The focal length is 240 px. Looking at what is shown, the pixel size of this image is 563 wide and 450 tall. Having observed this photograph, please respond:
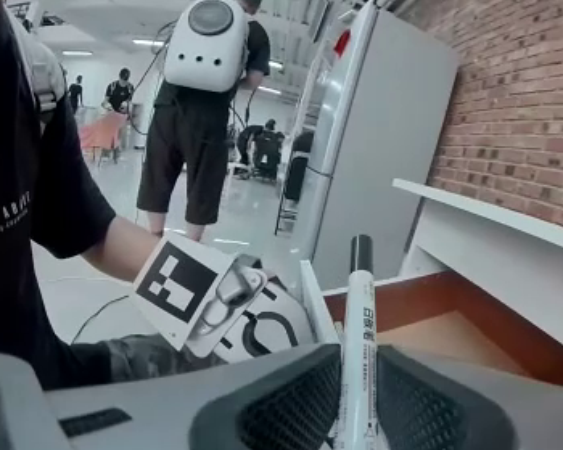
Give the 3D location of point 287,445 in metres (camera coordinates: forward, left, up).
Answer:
(0.069, 0.004, -0.076)

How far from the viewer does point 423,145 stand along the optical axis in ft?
3.429

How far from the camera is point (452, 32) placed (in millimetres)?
1056

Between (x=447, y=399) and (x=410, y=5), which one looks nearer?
(x=447, y=399)

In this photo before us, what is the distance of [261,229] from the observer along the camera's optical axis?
2374 mm

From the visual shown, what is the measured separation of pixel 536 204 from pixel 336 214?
83.9cm

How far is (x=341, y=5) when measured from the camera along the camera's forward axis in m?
2.423

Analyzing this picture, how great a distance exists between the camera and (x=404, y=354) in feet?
0.279

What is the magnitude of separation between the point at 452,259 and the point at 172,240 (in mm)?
324

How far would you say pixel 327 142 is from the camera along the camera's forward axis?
3.546ft

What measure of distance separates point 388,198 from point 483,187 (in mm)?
460

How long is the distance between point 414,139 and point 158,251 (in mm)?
1196

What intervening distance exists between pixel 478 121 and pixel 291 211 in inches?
71.73

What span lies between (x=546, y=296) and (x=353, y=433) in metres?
0.219

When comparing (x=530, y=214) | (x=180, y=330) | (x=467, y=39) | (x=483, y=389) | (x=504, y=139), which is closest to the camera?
(x=483, y=389)

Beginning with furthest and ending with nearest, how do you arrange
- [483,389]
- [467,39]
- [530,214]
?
[467,39]
[530,214]
[483,389]

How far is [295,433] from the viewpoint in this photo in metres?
0.074

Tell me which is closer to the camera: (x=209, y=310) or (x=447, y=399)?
(x=447, y=399)

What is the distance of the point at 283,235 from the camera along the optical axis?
228.5 centimetres

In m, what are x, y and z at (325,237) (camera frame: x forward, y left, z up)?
(1.175, -0.210, -0.059)

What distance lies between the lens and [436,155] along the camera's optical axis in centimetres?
112.7

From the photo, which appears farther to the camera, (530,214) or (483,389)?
(530,214)

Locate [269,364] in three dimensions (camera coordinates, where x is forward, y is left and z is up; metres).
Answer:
(0.089, 0.007, -0.053)
